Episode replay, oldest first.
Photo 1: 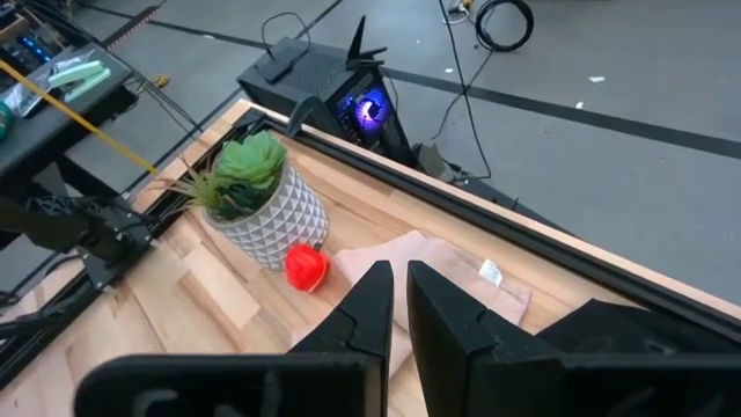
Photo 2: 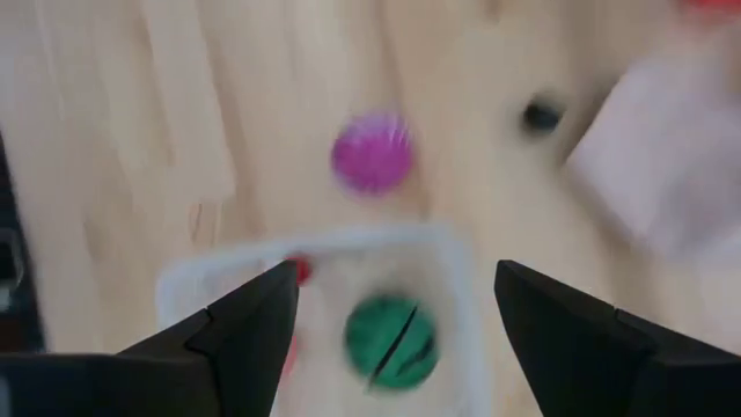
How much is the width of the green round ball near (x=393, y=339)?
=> 5.4cm.
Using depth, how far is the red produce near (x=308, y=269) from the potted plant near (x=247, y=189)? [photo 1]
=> 12.6cm.
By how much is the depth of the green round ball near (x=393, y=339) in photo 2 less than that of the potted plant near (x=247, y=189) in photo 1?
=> 23.7cm.
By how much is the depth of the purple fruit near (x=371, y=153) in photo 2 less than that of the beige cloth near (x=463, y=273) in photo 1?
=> 17.5cm.
